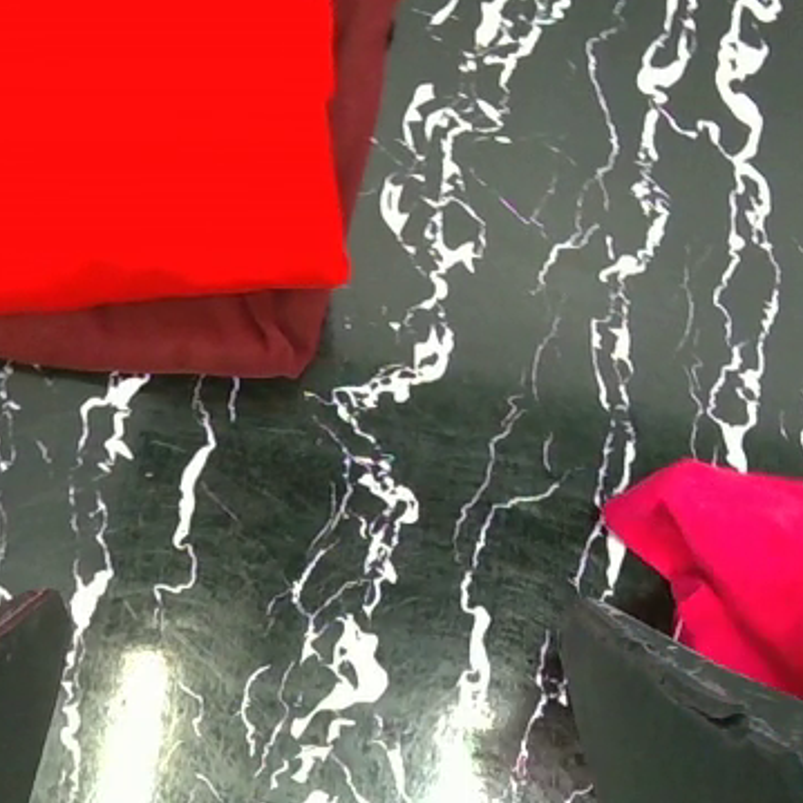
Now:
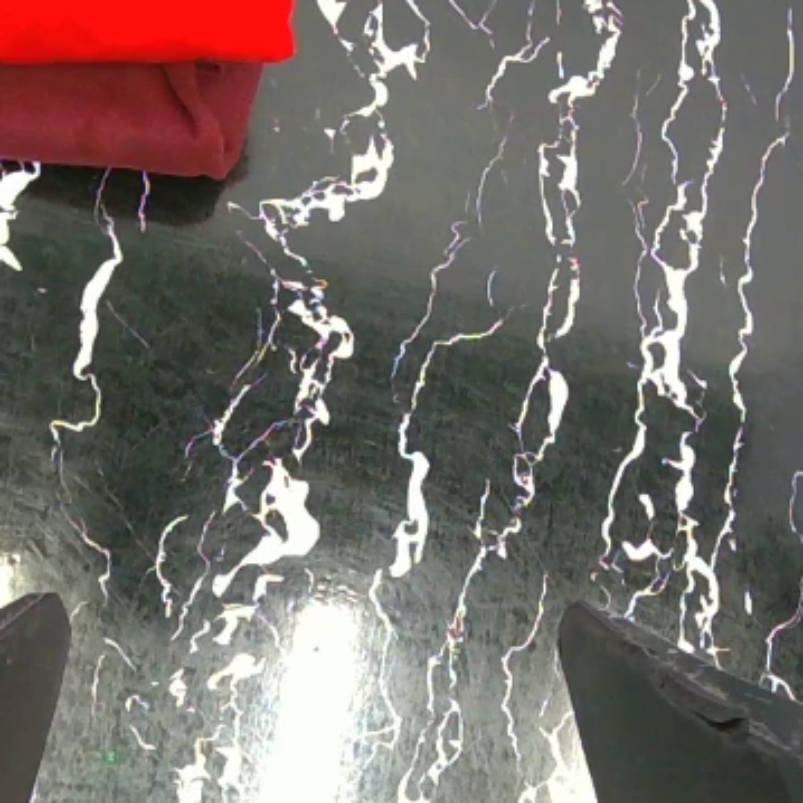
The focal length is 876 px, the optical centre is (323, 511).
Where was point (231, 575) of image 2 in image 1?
[308, 719]
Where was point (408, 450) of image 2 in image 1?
[470, 605]
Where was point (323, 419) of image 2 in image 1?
[390, 578]
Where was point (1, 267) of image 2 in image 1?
[116, 457]
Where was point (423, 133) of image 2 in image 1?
[480, 318]
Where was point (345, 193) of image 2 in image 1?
[409, 377]
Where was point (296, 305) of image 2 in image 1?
[365, 478]
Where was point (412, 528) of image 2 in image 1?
[475, 677]
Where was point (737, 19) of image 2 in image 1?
[787, 188]
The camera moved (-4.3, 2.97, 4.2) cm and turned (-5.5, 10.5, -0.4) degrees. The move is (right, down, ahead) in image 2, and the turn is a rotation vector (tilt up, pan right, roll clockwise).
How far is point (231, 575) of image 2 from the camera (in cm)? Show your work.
Match in image 1: (308, 719)
Lens distortion: small
Corrected for the turn = (308, 719) rotated by (5.5, -10.5, 0.4) degrees = (146, 634)
Disparity in x = 146 − 231 = -85 px
Pixels from centre = 146 − 323 = -177 px
Depth = (focal length × move right − pixels from centre × move ahead) / disparity = (876 × (-4.3) − (-177) × 4.2) / (-85) = (-3766.8 − (-743.4)) / (-85) = -3023.4 / (-85) = 35.6 cm
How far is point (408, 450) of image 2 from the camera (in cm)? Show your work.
Match in image 1: (470, 605)
Lens distortion: small
Corrected for the turn = (470, 605) rotated by (5.5, -10.5, 0.4) degrees = (307, 520)
Disparity in x = 307 − 408 = -101 px
Pixels from centre = 307 − 323 = -16 px
Depth = (focal length × move right − pixels from centre × move ahead) / disparity = (876 × (-4.3) − (-16) × 4.2) / (-101) = (-3766.8 − (-67.2)) / (-101) = -3699.6 / (-101) = 36.6 cm
